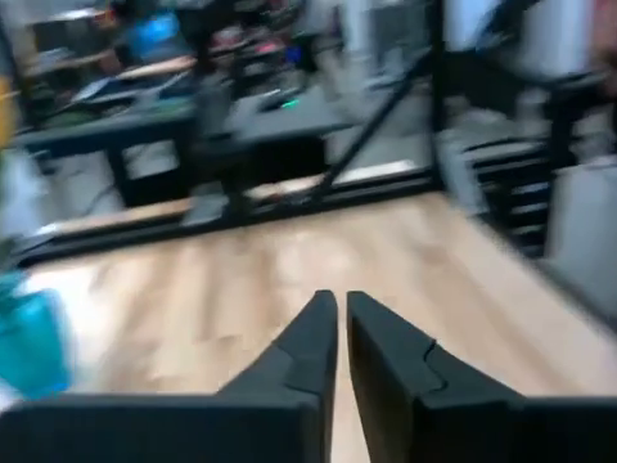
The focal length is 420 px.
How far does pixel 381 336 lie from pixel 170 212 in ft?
2.51

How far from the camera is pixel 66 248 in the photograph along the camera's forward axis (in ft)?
2.26

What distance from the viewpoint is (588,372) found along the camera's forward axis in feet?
1.18

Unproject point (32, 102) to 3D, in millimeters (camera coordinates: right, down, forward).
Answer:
(-653, -306, 973)

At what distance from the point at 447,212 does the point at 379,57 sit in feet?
11.40

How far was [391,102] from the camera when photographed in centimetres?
65.4

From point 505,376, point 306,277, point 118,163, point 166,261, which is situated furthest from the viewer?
point 118,163

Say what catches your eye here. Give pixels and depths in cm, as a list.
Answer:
- blue vase (16,337): 37.6 cm

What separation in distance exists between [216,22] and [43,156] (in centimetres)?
70.3

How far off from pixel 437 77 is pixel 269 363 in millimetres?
663

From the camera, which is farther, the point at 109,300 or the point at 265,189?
the point at 265,189

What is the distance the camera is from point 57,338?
401 mm

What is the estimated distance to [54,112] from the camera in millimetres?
1029

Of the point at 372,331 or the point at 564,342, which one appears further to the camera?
the point at 564,342

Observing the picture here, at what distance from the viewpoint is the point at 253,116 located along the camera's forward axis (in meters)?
1.18

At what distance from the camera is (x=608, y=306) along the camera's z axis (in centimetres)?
42.8

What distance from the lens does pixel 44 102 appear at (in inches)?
39.47

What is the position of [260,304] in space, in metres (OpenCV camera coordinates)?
(-0.059, 0.089, 0.510)
